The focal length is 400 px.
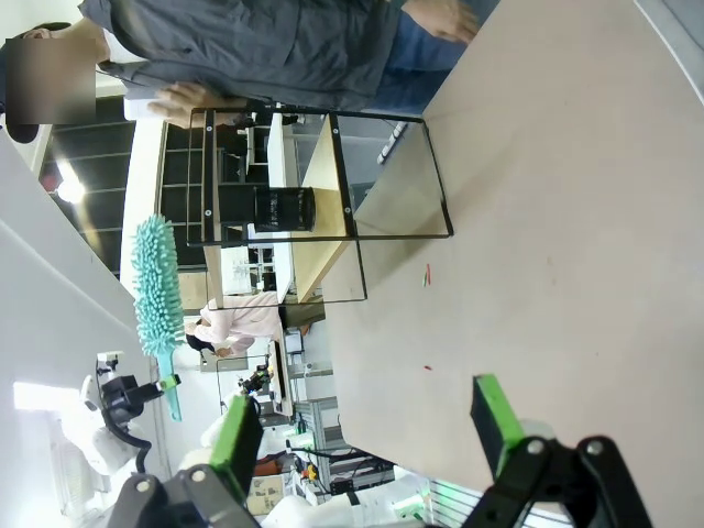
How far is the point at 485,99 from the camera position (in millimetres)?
453

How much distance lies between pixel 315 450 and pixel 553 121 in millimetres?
2304

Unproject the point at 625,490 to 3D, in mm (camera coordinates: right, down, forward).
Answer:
(67, 53, 69)

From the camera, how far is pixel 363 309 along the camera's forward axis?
944mm

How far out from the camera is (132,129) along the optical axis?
5321 millimetres

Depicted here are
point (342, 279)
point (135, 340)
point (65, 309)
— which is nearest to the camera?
point (342, 279)

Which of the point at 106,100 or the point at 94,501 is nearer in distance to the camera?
the point at 94,501

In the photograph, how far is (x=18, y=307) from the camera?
181.7 centimetres

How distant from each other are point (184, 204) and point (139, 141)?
131.5 cm

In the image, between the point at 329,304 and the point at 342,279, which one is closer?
the point at 342,279

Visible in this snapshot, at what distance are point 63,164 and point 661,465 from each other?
21.516 feet

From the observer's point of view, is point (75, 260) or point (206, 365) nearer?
point (75, 260)

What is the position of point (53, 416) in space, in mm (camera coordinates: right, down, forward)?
(-2094, 1009, 2069)

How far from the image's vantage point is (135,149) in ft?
17.494

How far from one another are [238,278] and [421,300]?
14.662 ft

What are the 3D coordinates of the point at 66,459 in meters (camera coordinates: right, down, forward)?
(-2.076, 1.358, 2.099)

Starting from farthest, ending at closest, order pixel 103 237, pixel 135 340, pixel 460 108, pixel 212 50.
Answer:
pixel 103 237 > pixel 135 340 > pixel 212 50 > pixel 460 108

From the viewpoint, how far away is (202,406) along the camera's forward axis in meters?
5.250

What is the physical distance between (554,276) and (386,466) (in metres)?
2.313

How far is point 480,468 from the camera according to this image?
505 millimetres

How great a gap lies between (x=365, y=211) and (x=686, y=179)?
71.4cm

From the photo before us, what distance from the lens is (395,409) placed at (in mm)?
790

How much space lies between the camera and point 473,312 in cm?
51.8
